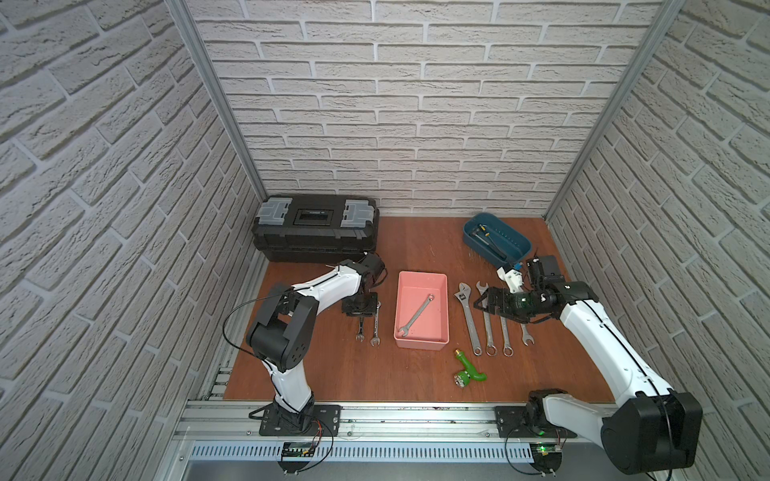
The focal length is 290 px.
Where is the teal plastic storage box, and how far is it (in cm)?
(505, 247), 114.2 cm
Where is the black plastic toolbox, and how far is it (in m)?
(348, 228), 0.961 m
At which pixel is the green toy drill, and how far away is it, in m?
(462, 379), 0.792 m
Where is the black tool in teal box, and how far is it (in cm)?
(481, 231), 117.0 cm
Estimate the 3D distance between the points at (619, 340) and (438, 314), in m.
0.53
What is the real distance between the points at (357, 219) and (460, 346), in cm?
52.0
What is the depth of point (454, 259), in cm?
109.2
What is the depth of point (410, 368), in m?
0.84
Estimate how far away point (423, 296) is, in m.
0.98
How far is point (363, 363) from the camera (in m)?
0.86
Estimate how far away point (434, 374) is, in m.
0.84
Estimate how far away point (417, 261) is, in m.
1.09
